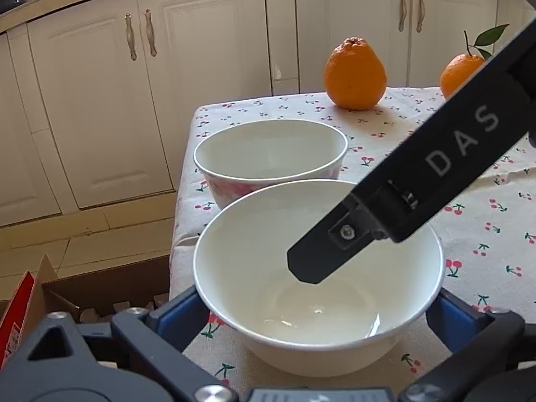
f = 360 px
### Looking at the picture, what's the actual width of the orange near column 353, row 73, in cm?
8.1

### distance from camera to the white bowl near column 332, row 327, in cm?
16.6

### what is distance of the orange near column 353, row 73 to the camera
[cm]
42.1

